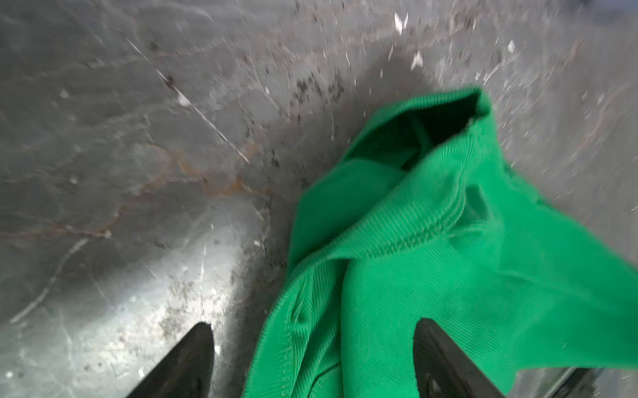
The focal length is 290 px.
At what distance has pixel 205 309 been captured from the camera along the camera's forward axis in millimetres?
135

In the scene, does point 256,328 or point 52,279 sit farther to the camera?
point 256,328

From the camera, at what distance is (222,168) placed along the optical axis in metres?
0.13

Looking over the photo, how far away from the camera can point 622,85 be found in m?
0.38

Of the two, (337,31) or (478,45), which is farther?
(478,45)

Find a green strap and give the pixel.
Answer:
(305, 356)

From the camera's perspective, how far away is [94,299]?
0.366 feet

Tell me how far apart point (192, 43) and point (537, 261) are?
0.26 m

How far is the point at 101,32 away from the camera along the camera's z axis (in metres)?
0.10

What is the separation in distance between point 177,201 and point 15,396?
80 millimetres

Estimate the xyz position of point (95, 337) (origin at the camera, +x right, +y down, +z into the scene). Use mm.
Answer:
(-85, 49, 114)

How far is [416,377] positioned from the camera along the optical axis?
0.09 m

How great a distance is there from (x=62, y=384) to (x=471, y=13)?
0.950 feet

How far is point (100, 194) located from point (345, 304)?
116 millimetres

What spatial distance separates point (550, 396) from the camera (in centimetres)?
37.0

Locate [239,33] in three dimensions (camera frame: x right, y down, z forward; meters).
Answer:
(-0.035, -0.068, 0.123)

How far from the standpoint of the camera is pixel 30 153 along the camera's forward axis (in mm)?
95

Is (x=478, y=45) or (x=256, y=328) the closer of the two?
(x=256, y=328)
